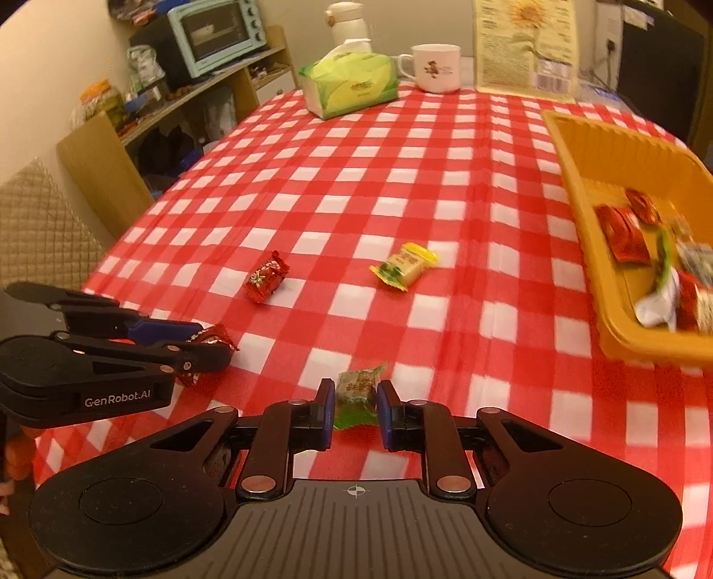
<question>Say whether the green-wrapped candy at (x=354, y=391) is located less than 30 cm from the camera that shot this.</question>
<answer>yes</answer>
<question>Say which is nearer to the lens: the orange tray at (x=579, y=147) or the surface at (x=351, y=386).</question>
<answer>the surface at (x=351, y=386)</answer>
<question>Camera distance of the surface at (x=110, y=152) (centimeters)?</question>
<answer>63.1 cm</answer>
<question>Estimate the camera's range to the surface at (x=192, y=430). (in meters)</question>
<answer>0.078 m</answer>
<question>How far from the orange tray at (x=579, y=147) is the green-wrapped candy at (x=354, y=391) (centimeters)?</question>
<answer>33.5 cm</answer>
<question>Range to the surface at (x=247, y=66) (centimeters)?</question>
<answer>99.2 cm</answer>
